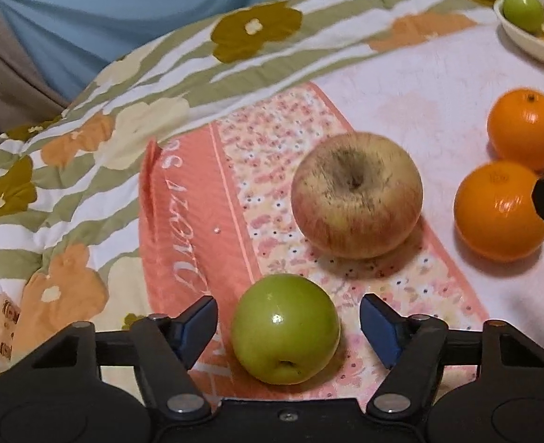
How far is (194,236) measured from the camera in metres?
0.252

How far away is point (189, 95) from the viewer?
0.753 m

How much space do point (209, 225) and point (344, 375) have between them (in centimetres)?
14.8

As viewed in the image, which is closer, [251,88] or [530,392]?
[530,392]

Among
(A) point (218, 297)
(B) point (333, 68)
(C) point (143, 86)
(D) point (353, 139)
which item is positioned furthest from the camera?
(C) point (143, 86)

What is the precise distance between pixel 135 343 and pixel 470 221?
0.160 metres

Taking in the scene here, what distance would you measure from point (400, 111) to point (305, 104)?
92 mm

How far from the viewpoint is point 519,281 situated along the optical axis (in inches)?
6.27

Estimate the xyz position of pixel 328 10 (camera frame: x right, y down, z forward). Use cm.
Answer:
(13.5, -53.2, 76.1)

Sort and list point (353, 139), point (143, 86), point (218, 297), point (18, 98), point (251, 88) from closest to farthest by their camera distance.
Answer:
point (353, 139) → point (218, 297) → point (251, 88) → point (143, 86) → point (18, 98)

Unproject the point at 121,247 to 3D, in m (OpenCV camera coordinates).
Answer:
(-0.276, 0.048, 0.600)

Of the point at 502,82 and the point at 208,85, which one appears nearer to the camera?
the point at 502,82

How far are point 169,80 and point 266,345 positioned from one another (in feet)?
2.906

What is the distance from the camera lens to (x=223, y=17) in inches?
36.47

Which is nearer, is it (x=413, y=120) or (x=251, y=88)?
(x=413, y=120)

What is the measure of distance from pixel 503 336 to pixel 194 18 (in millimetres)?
1533

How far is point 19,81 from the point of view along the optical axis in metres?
1.014

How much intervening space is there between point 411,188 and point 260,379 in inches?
4.72

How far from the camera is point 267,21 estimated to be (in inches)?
32.78

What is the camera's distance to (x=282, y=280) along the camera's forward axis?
0.161 m

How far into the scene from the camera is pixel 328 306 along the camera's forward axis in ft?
0.514

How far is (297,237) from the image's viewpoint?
23.1 centimetres

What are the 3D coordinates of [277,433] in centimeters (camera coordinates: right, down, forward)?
(0.1, 3.8, 5.4)
